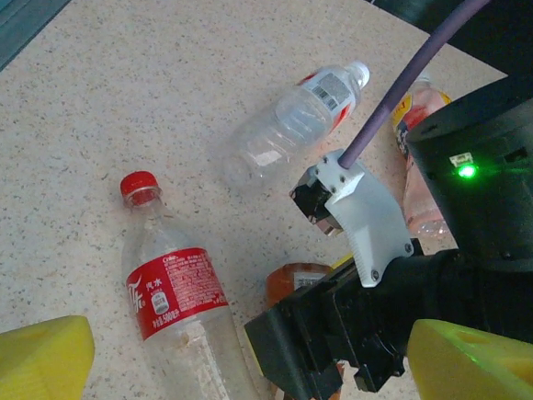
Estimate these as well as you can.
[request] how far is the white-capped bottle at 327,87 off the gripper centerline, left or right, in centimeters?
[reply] Something like 7.6 cm to the right.
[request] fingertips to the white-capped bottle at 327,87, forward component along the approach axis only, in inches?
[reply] Still 12.0 in.
